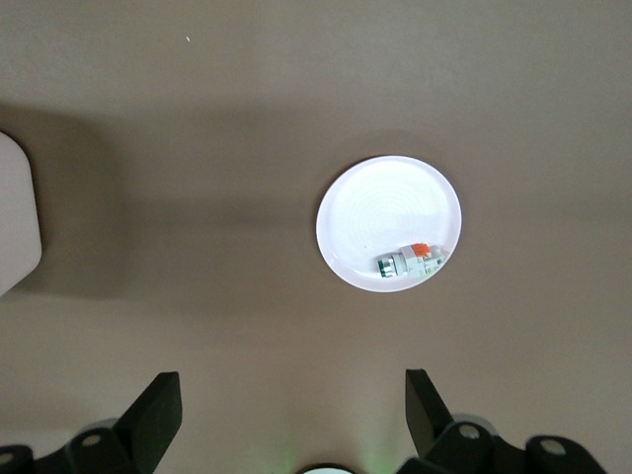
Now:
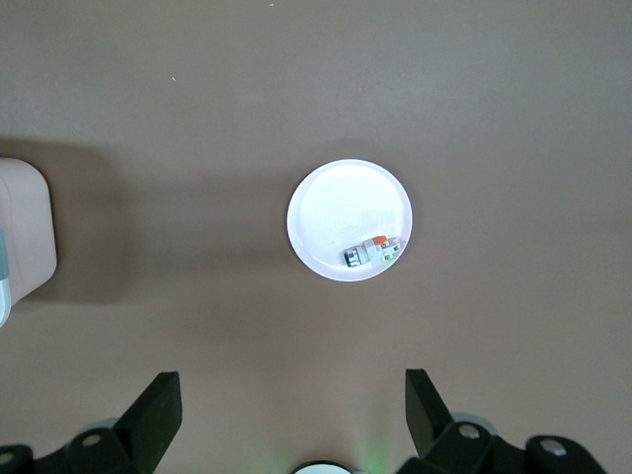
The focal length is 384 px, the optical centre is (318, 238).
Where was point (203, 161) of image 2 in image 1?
[220, 144]
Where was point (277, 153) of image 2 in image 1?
[310, 141]
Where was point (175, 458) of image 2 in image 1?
[174, 455]
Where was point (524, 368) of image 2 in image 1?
[553, 387]
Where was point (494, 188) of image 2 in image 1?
[556, 198]
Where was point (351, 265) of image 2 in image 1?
[385, 275]
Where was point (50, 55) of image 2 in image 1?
out of view
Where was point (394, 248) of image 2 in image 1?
[437, 261]
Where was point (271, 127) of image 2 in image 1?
[305, 109]
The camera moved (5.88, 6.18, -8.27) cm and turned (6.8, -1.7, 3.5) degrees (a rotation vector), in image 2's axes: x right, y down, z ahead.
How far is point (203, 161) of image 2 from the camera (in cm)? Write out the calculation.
Match in image 1: (220, 144)
Lens distortion: small
With the camera's turn undone = (220, 144) rotated by (-6.8, 1.7, -3.5) degrees = (230, 197)
Shift in y = 197 - 161 = 36 px
Pixels from centre = 197 - 238 = -41 px
Depth = (focal length × move down - pixels from centre × move ahead) / shift = (384 × 6.18 - (-41) × (-8.27)) / 36 = (2373.12 - 339.07) / 36 = 2034.05 / 36 = 56.5 cm
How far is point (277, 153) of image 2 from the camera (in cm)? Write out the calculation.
Match in image 1: (310, 141)
Lens distortion: small
With the camera's turn undone = (310, 141) rotated by (-6.8, 1.7, -3.5) degrees = (317, 189)
Shift in x = 317 - 277 = 40 px
Pixels from centre = 317 - 318 = -1 px
Depth = (focal length × move right - pixels from centre × move ahead) / shift = (384 × 5.88 - (-1) × (-8.27)) / 40 = (2257.92 - 8.27) / 40 = 2249.65 / 40 = 56.2 cm
